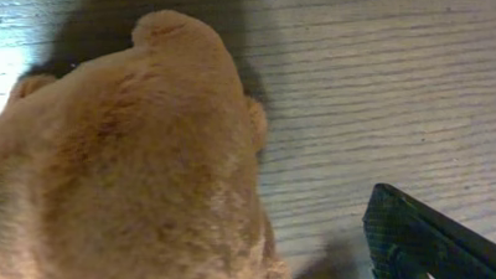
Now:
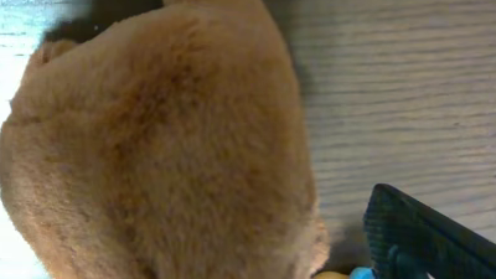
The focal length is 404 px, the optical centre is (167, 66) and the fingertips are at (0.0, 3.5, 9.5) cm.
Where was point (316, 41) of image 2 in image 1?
[282, 68]
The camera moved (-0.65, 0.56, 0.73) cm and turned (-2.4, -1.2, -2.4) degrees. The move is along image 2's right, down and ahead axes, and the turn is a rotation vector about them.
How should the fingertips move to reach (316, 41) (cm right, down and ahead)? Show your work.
In image 1: (282, 68)
Lens distortion: small
Corrected for the turn = (282, 68) rotated by (2.4, 1.2, 2.4) degrees = (291, 56)
Disparity in x = 291 − 316 = -25 px
Pixels from centre = 291 − 167 = 124 px
Depth = (focal length × move right − pixels from centre × move ahead) ÷ disparity = (404 × (-0.65) − 124 × 0.73) ÷ (-25) = (-262.6 − 90.52) ÷ (-25) = -353.12 ÷ (-25) = 14.1 cm
Right of the camera = (x − centre x) × depth ÷ focal length = (316 − 167) × 14.1 ÷ 404 = 5.2 cm
Down from the camera = (y − centre y) × depth ÷ focal length = (41 − 66) × 14.1 ÷ 404 = -0.9 cm
From the fingertips = (right, down, depth) − fingertips = (5.2, -0.9, 14.1) − (0.0, 3.5, 9.5) = (5.2, -4.4, 4.6) cm
Would the fingertips close on that exact spot? no
